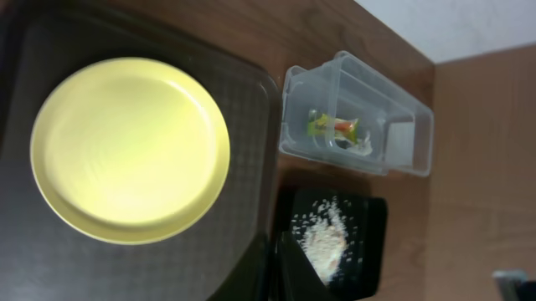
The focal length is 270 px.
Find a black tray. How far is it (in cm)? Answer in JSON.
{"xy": [60, 266], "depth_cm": 24.8}
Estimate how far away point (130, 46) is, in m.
0.283
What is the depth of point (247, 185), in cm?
37.8
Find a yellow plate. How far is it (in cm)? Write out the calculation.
Location: (129, 149)
Edges: (129, 58), (129, 243)
Span in pixels = 243 − 58 = 185 px
Actual span ≈ 18.8 cm
Distance from the camera = focal length × actual span / span in pixels = 270 × 18.8 / 185 = 27.4 cm
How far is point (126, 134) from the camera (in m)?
0.281
